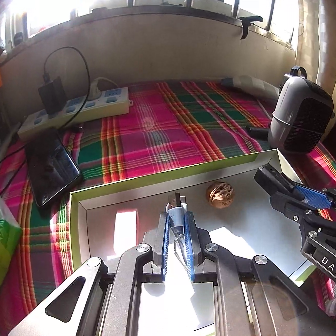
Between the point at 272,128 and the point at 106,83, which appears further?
the point at 106,83

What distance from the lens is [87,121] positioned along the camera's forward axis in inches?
10.11

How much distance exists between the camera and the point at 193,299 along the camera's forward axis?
10.1 centimetres

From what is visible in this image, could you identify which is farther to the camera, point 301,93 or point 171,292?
point 301,93

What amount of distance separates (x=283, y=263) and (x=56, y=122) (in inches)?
15.91

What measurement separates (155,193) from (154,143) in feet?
0.269

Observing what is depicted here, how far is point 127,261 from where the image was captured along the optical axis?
0.213 ft

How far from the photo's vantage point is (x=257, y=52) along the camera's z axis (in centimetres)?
34.5

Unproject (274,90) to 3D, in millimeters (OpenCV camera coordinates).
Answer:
(274, -208, 310)

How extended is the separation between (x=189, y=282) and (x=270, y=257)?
0.289ft

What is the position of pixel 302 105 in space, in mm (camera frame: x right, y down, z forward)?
(177, -87, 145)

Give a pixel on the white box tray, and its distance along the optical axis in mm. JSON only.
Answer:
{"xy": [166, 173], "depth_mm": 144}

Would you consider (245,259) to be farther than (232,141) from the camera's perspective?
No

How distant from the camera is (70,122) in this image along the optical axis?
24.7cm

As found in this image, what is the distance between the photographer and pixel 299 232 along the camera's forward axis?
0.440ft

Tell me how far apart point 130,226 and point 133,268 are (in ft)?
0.206

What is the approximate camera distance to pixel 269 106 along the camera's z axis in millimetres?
335

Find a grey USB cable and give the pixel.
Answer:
(176, 214)

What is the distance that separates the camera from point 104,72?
1.054 ft
